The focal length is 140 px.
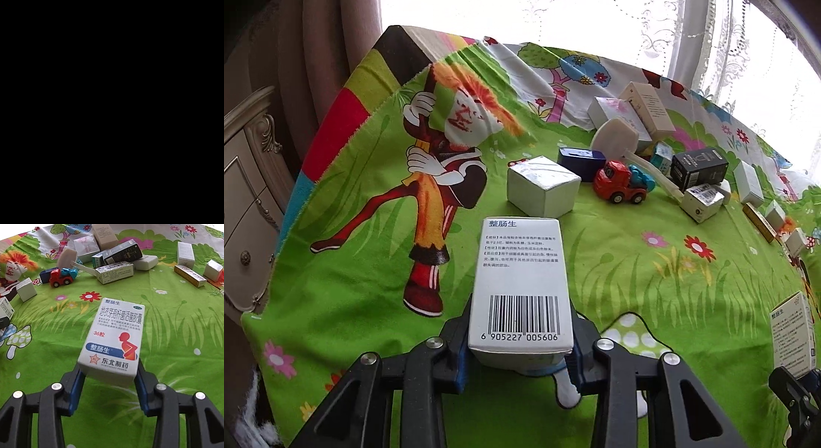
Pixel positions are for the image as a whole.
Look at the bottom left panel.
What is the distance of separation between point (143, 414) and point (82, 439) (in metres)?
0.064

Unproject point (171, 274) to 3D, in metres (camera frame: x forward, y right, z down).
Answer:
(0.262, 0.135, -0.136)

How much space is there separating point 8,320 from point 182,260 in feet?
1.302

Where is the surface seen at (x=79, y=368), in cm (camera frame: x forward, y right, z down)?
(9.4, -2.3, 2.3)

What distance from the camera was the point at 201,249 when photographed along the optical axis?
0.285 metres

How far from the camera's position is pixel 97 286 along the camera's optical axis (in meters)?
0.250

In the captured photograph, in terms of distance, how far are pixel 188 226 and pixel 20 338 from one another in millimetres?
569

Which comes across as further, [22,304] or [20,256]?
[20,256]

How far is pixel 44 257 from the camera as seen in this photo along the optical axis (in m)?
0.337

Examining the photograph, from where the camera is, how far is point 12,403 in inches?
2.24

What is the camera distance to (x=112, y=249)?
26.6cm

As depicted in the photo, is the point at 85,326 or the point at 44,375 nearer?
the point at 44,375

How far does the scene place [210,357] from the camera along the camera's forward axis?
0.449 ft

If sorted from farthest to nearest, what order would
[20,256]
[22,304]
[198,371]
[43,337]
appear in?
[20,256], [22,304], [43,337], [198,371]

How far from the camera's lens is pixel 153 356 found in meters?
0.149

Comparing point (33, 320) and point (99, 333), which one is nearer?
point (99, 333)

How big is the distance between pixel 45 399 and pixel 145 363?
109 millimetres

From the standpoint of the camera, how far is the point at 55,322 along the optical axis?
198 mm

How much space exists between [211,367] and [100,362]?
13.6 cm

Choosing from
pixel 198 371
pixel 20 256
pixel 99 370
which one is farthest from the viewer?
pixel 20 256

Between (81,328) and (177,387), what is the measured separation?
5.61 inches

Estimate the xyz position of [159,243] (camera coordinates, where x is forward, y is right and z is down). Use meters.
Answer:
(0.323, 0.147, -0.276)

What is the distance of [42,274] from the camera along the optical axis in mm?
274
